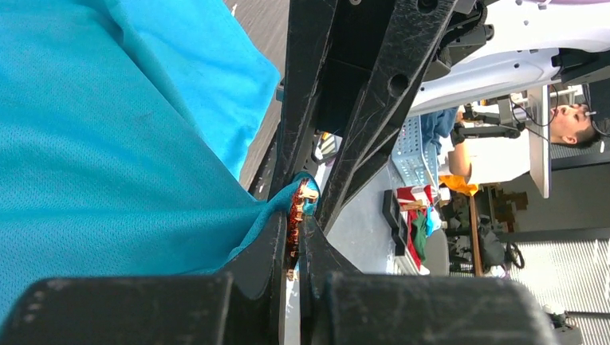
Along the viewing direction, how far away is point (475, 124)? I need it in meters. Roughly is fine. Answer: 1.35 metres or so.
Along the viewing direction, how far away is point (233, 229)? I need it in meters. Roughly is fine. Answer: 0.16 metres or so.
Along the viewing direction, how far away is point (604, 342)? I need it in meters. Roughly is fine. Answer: 3.02 metres or so.
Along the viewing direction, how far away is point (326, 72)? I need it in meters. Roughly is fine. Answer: 0.18 metres or so.
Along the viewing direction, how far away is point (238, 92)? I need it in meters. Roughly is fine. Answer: 0.42 metres or so.
